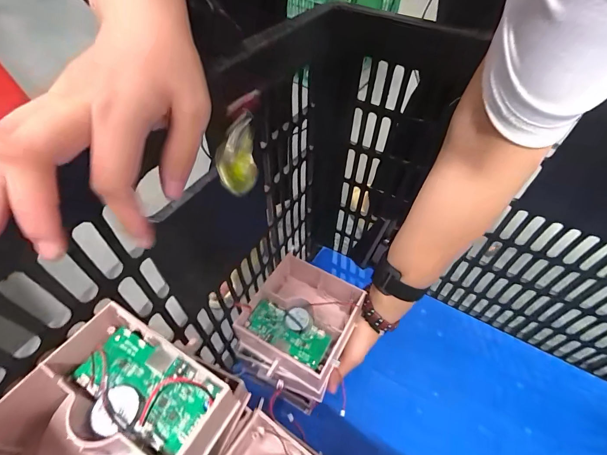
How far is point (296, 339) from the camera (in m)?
0.315
